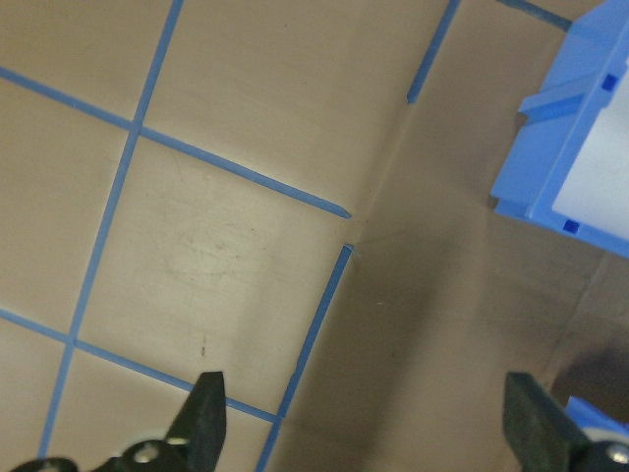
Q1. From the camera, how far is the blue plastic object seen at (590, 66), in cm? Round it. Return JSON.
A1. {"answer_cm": 34}

